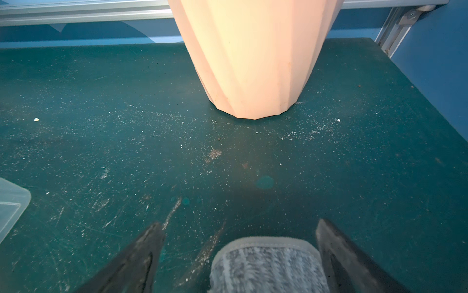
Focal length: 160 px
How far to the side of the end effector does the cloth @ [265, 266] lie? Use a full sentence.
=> The horizontal offset in the image from the tool tip to the cloth @ [265, 266] is 17 mm to the right.
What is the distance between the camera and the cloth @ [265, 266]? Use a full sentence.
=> The camera's distance to the cloth @ [265, 266] comes out to 114 mm.
